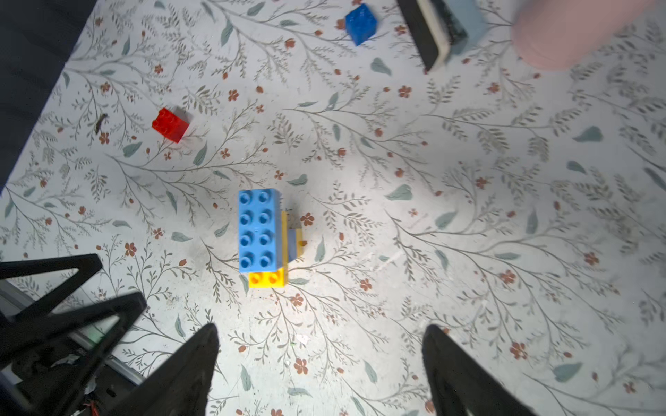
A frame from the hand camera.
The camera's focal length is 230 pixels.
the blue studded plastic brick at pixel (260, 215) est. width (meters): 0.035
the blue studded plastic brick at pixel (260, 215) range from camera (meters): 0.192
